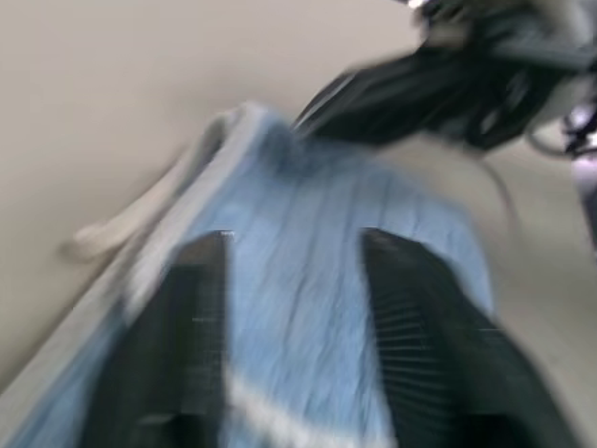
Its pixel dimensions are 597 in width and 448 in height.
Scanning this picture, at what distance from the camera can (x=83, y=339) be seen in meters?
0.134

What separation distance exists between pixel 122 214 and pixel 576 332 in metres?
0.184

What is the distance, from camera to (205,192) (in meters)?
0.187

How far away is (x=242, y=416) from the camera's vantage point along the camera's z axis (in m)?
0.131

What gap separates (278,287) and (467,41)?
0.118 m

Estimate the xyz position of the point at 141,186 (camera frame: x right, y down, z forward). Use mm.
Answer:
(-61, -15, 202)

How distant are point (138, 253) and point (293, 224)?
5.6cm

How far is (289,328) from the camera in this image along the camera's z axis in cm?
15.8

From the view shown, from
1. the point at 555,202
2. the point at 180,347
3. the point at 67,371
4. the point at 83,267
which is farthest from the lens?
the point at 555,202

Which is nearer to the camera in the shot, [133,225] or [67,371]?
[67,371]

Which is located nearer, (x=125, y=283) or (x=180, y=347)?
(x=180, y=347)

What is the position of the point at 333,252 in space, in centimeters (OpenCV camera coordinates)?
(1.2, 1.0, 18.5)

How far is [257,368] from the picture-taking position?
0.143 metres

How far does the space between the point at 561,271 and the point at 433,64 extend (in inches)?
4.83

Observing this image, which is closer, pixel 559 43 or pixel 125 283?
pixel 125 283

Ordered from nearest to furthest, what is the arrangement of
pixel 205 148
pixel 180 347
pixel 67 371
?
pixel 180 347 → pixel 67 371 → pixel 205 148

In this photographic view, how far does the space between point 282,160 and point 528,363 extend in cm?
16.7

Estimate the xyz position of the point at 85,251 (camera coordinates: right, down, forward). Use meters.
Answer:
(-0.067, 0.009, 0.165)

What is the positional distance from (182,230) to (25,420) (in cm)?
7.4

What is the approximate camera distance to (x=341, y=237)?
0.192m

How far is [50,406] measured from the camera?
117mm

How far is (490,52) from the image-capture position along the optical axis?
0.649ft

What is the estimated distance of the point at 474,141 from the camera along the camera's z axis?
0.716 feet
